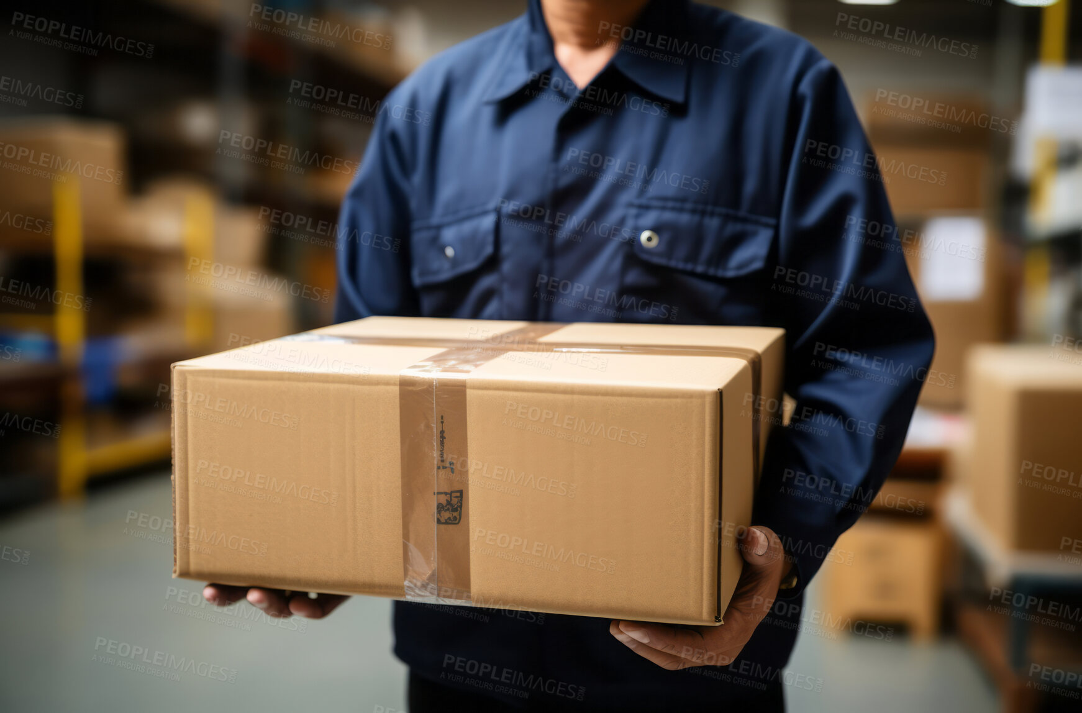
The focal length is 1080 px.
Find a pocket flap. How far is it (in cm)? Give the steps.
Pixel: (701, 238)
Edges: (633, 228), (769, 247)
Size in the image = sqrt((769 - 633)^2 + (247 - 228)^2) = 137 px
Physical size: about 12.5 cm
Depth = focal length * physical size / size in the image = 1080 * 12.5 / 137 = 98.5 cm
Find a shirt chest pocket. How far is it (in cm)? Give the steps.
Pixel: (699, 261)
Edges: (631, 241), (763, 278)
Size in the image = sqrt((763 - 631)^2 + (278 - 241)^2) = 137 px
Physical size: about 12.5 cm
Depth = focal length * physical size / size in the image = 1080 * 12.5 / 137 = 98.5 cm
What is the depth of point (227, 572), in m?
0.837
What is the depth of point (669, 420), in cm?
73.1
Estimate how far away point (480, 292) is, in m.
1.059
